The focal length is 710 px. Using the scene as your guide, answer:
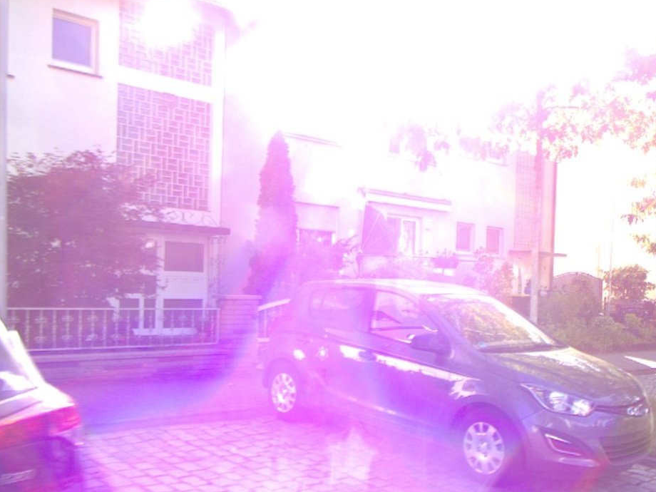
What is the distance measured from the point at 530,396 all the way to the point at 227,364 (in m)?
5.23

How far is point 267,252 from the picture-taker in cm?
1370

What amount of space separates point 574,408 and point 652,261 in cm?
2610

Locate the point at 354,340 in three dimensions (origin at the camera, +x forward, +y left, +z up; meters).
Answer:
(6.60, -0.24, -0.85)

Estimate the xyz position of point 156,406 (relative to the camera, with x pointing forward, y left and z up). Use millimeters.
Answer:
(6987, 1720, -1543)

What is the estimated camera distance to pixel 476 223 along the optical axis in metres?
21.0

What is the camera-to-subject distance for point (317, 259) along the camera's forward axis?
15.3 m

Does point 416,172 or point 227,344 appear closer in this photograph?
point 227,344

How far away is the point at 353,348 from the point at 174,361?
3348 millimetres

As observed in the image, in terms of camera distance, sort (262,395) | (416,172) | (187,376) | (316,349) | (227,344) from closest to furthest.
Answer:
(316,349), (262,395), (187,376), (227,344), (416,172)

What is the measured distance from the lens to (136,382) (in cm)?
828

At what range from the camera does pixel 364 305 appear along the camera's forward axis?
22.2ft

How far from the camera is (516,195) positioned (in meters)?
22.2

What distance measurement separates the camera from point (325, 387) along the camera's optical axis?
6851 mm

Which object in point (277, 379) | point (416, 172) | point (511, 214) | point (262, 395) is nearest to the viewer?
point (277, 379)

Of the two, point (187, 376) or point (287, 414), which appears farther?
point (187, 376)

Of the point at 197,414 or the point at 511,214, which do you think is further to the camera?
the point at 511,214

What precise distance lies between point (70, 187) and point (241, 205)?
636 cm

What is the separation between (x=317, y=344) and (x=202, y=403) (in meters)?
1.44

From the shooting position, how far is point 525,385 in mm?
5254

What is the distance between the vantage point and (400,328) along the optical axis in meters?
7.00

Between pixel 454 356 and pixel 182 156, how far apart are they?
405 inches

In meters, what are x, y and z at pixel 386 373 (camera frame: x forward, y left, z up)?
(6.23, -0.52, -1.09)
